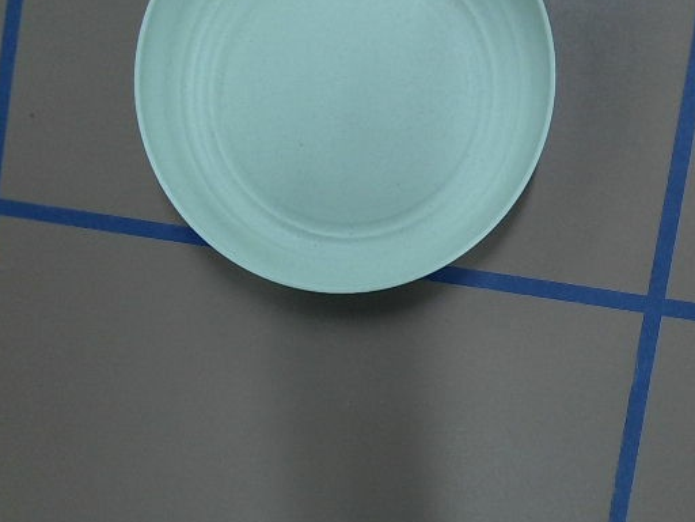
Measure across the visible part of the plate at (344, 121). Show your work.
Physical span ≈ 22.2 cm
Edge pixels: (140, 129), (547, 129)
Span in the image = 547 - 140 = 407 px
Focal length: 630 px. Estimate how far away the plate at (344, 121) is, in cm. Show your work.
Depth = focal length × physical span / span in the image = 630 × 22.2 / 407 = 34.4 cm
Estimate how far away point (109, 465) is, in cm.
38.7
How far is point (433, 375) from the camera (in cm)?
37.3
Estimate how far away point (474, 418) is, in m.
0.372
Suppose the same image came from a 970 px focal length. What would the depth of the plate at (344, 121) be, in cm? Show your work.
Depth = focal length × physical span / span in the image = 970 × 22.2 / 407 = 52.9 cm
